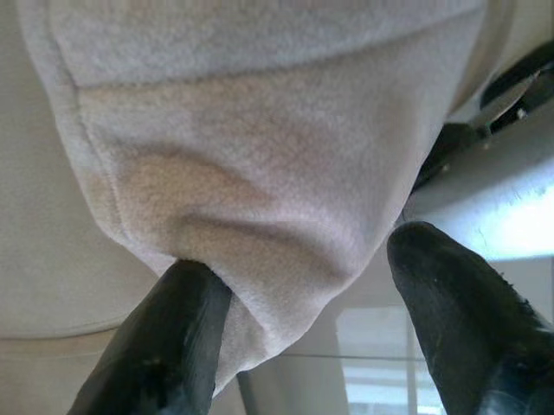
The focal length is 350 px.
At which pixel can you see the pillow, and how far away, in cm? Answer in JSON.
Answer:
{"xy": [260, 191], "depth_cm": 7.2}

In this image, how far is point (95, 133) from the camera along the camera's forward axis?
70 millimetres

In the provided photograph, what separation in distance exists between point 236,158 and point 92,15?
0.035 meters

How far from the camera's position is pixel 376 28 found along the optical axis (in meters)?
0.069

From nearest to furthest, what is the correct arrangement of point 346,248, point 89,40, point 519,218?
point 89,40
point 346,248
point 519,218

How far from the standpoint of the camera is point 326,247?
3.49 inches

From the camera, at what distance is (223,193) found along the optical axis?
2.77 inches

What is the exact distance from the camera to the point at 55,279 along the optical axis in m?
0.295

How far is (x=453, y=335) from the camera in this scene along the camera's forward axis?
0.071m

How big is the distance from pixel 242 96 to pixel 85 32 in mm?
31

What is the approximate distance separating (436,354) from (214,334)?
0.165 ft

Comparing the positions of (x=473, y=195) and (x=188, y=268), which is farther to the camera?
(x=473, y=195)

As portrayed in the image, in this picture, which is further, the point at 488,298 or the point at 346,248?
the point at 346,248

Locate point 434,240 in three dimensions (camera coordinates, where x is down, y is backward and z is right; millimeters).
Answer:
(7, -83, 38)

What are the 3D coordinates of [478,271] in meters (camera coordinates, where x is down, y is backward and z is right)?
(0.012, -0.071, 0.042)

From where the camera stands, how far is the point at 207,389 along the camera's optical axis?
73 millimetres

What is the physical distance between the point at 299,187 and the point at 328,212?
0.012 metres

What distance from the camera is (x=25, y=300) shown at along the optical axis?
11.86 inches
